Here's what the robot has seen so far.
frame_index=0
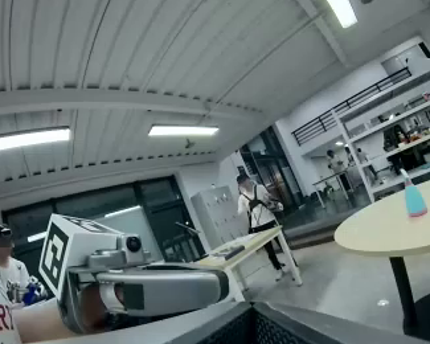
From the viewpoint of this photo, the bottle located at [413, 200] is 56 cm away.
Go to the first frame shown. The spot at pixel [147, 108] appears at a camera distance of 255 cm.
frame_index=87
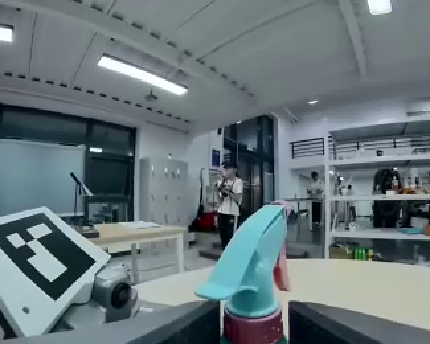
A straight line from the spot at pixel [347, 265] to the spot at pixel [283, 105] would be 323 cm long.
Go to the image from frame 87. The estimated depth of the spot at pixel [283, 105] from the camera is 330 cm.
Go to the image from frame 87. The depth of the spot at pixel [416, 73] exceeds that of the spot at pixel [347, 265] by 126 cm.
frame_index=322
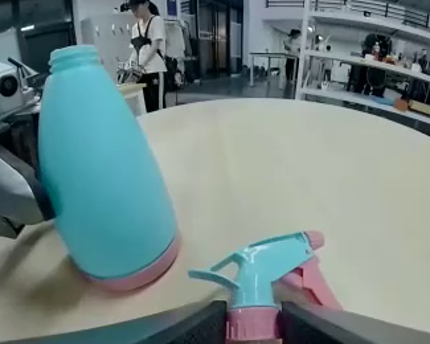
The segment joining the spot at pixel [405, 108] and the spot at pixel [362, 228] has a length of 236 cm.
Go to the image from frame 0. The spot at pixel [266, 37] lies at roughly 223 cm from the camera.
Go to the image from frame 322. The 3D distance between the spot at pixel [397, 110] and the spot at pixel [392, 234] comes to 228 cm.
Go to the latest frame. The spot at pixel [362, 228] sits 17 cm from the camera.
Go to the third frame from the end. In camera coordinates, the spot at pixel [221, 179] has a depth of 532 cm.
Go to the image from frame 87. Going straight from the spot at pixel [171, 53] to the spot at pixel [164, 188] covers 232 cm.
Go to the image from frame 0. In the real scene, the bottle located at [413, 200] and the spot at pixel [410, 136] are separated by 251 cm, point to point.
